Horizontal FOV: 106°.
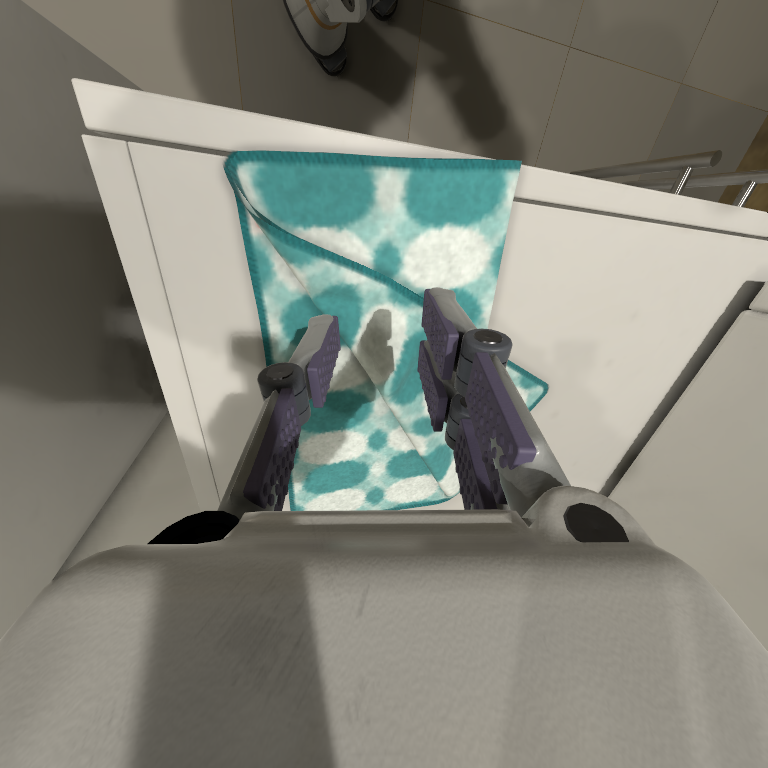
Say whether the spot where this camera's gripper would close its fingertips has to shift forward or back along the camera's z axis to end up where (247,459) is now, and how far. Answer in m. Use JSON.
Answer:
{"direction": "back", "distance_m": 0.062}

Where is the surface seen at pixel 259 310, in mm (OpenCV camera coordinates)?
(-80, -47, 187)

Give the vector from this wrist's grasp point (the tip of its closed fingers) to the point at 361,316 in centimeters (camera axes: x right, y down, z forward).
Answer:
(-1.4, -3.1, 6.7)

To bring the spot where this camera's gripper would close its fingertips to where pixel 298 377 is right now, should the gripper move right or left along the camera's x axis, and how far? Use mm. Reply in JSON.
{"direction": "left", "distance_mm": 26}

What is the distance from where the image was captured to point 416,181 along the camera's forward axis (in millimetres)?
168

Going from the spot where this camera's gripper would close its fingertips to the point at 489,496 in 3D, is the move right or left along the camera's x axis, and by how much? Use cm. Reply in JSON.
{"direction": "right", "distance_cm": 2.9}

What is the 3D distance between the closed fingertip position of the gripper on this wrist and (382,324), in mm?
79

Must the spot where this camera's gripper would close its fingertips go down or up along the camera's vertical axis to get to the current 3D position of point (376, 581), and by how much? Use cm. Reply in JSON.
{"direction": "down", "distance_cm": 3.7}

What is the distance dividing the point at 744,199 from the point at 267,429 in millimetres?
508

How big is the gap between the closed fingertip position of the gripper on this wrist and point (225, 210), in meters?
0.122

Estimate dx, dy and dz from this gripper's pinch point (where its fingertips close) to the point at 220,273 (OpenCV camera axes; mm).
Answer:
(-97, -51, 45)

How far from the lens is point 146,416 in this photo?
54.7 cm

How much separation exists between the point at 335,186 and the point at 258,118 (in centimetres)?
4.6

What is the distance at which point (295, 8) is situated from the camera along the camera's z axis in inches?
23.54

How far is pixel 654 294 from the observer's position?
259 millimetres

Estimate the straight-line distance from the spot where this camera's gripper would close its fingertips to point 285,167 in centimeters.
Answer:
11.1

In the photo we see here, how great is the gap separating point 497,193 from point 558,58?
1.144 meters

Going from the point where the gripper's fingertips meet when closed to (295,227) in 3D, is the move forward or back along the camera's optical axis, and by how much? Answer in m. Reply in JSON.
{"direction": "forward", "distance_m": 0.037}

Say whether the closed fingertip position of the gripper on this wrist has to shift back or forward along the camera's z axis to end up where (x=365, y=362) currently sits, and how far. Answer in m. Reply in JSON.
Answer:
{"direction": "forward", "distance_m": 0.078}

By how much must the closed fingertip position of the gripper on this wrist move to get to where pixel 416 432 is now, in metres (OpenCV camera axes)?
(0.030, 0.057, 0.121)
